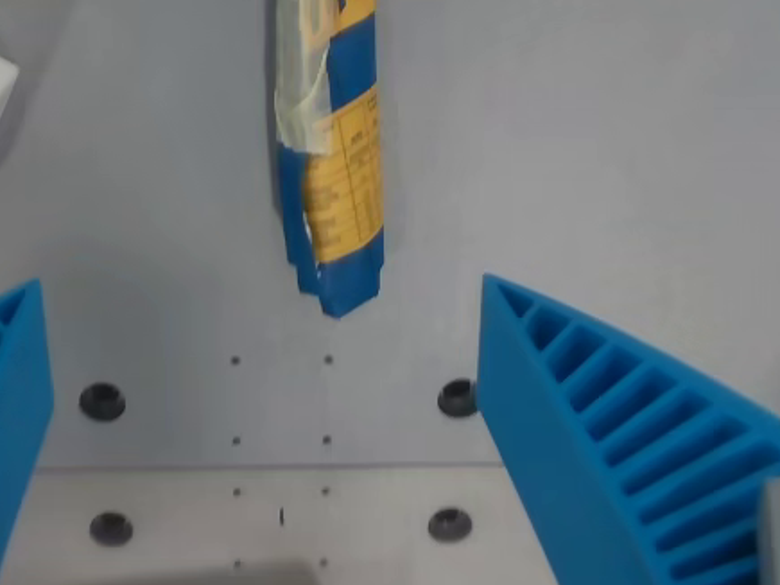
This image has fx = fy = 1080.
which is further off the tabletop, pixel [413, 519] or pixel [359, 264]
Pixel [359, 264].

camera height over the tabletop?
36.6 centimetres.

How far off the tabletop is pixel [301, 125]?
3.7 centimetres.

